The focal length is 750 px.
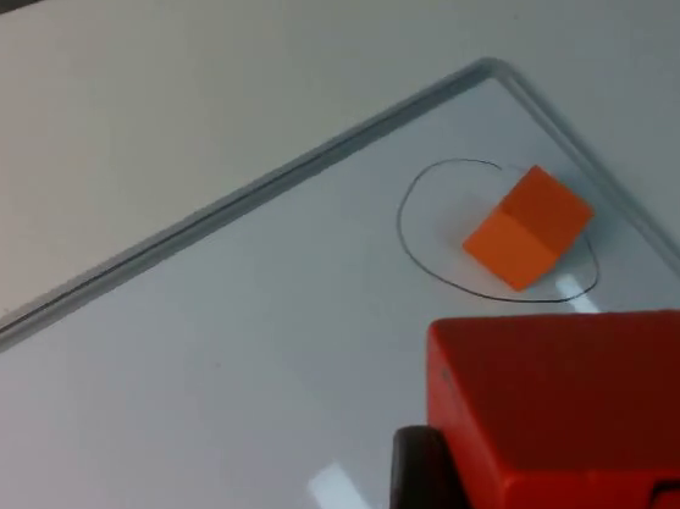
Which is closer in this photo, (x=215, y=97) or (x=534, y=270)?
(x=534, y=270)

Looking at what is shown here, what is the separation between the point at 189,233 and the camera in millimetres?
460

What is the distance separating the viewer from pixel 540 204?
0.474m

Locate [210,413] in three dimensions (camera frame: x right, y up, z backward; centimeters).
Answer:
(-7.1, -8.7, -41.0)

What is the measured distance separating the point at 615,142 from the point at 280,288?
315mm

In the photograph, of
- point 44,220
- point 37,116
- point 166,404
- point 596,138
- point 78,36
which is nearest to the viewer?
point 166,404

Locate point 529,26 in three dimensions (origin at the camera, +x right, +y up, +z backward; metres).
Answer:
(0.160, 0.193, -0.644)

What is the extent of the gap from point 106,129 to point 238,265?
12.6cm

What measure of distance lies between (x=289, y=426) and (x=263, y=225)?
13.1cm

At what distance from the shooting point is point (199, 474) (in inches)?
15.49

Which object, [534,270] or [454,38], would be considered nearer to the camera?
[534,270]

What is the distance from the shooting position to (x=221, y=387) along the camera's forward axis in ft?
1.374

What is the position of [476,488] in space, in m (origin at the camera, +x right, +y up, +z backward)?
(0.017, -0.029, -0.094)

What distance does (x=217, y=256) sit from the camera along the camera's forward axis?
457 mm

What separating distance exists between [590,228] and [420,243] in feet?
0.446

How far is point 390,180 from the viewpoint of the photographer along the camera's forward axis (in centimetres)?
52.1

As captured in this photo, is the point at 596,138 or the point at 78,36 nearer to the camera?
the point at 78,36

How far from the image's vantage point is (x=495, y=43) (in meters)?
0.623

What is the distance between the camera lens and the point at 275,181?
49.4 centimetres

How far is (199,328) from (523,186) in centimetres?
22.0

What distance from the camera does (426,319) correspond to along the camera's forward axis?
1.561ft

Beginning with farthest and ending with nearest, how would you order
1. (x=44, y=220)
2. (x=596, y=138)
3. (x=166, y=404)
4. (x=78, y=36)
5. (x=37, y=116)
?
(x=596, y=138)
(x=78, y=36)
(x=37, y=116)
(x=44, y=220)
(x=166, y=404)

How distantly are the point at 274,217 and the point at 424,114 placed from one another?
153mm
